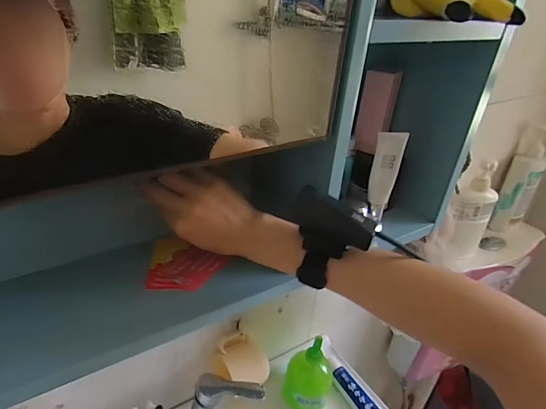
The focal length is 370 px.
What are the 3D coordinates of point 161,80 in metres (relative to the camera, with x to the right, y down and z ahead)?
(-0.403, -0.451, 1.297)

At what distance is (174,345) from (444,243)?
0.484m

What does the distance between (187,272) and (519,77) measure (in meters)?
0.994

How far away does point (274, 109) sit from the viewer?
164.7 cm

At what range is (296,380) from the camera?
2.301 ft

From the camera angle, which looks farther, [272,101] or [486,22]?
[272,101]

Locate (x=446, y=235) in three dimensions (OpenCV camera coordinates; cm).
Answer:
(28.5, 5.0, 65.2)

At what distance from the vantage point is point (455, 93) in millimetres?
478

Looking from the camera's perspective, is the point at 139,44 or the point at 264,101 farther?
the point at 264,101

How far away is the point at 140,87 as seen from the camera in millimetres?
1272

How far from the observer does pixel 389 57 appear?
525mm

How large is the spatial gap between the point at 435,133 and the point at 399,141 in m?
0.077

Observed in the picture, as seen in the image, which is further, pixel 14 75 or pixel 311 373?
pixel 311 373

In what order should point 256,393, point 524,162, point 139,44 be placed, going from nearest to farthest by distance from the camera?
point 256,393 → point 524,162 → point 139,44

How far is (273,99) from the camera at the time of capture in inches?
64.09

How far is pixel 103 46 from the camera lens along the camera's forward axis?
113.5 centimetres

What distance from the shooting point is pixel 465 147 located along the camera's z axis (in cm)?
49.1

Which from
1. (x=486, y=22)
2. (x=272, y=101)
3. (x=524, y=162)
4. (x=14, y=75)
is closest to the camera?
(x=486, y=22)

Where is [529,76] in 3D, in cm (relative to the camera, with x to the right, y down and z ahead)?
(61.9, -31.2, 96.4)

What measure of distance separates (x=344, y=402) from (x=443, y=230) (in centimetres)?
37.0

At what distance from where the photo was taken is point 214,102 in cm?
164.4

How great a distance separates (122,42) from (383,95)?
3.253 feet

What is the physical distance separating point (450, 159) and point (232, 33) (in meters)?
1.207
